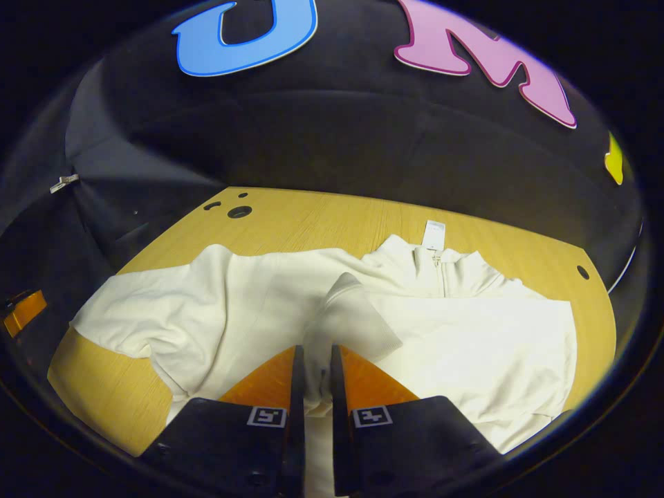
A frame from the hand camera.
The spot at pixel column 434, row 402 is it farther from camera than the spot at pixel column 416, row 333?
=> No.
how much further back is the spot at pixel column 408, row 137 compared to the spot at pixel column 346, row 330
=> 180 millimeters.
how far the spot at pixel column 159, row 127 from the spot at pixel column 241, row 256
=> 468 millimeters.
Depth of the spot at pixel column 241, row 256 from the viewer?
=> 328 millimeters.
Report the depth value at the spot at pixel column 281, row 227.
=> 410 millimeters.
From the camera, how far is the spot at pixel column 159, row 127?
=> 348 millimeters.
